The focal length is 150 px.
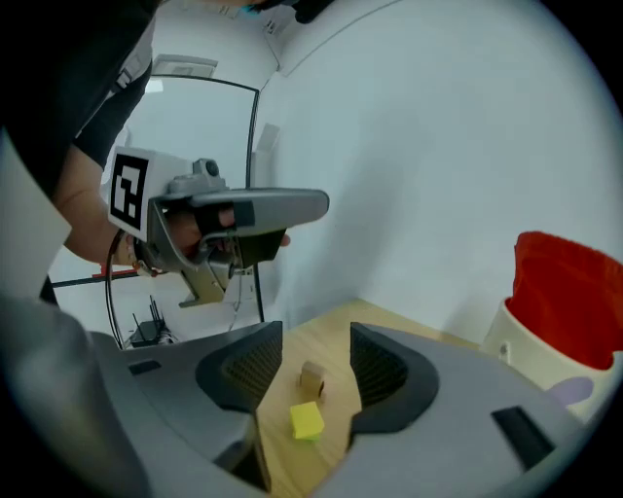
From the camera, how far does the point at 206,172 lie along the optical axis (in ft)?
0.379

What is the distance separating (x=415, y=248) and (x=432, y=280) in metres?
0.097

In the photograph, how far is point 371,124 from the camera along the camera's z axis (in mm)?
377

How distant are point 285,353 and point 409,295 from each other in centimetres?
35.4

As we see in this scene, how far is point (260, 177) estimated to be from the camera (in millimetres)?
873

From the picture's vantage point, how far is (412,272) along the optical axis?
1.172 ft

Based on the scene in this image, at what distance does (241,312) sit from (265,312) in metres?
0.178

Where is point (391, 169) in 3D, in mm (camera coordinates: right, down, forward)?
(224, -229, 362)

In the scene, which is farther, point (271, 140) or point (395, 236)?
point (271, 140)

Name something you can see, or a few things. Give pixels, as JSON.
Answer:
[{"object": "smaller tan wooden block", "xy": [311, 378]}, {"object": "yellow block", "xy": [307, 420]}]

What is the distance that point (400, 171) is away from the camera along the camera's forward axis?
1.132 ft

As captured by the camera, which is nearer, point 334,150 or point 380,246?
point 380,246

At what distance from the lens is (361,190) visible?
0.445 metres

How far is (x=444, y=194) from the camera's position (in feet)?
0.898

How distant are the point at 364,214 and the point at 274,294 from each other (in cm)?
87.1

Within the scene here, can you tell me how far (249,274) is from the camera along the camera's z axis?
2.939 ft

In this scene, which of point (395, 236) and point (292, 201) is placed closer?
point (292, 201)

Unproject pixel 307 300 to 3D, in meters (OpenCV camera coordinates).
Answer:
(-0.033, 0.263, 0.739)
